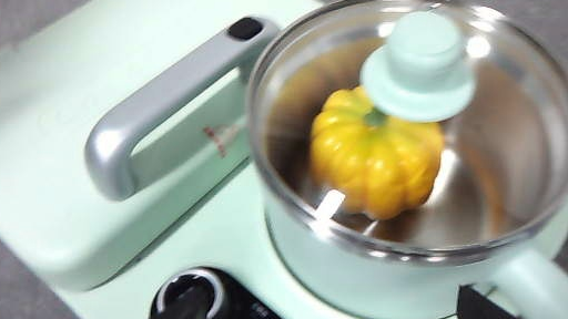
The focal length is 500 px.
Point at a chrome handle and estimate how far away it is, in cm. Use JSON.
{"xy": [160, 103], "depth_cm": 26.2}
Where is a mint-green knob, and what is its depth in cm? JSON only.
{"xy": [419, 65], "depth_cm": 19.8}
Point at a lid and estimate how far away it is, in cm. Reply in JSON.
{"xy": [421, 132], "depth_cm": 27.5}
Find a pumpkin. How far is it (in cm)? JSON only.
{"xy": [375, 165], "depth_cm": 26.8}
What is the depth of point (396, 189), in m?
0.272
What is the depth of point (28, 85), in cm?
31.9
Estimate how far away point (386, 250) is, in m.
0.198
